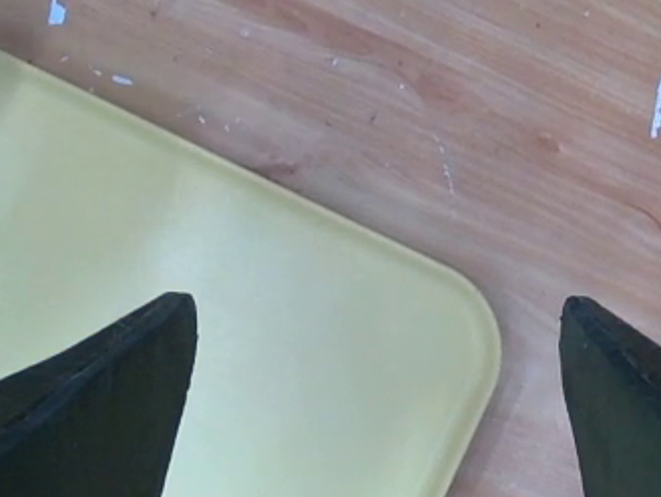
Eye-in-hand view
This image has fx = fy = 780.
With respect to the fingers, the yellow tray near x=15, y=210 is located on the left.
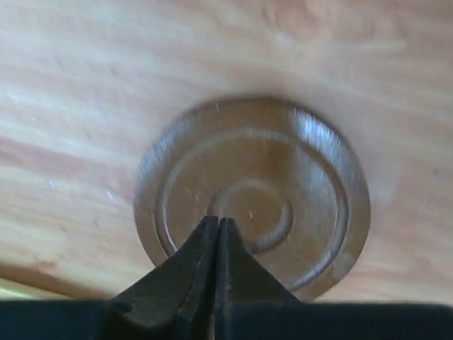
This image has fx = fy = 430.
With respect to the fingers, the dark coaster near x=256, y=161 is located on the right.
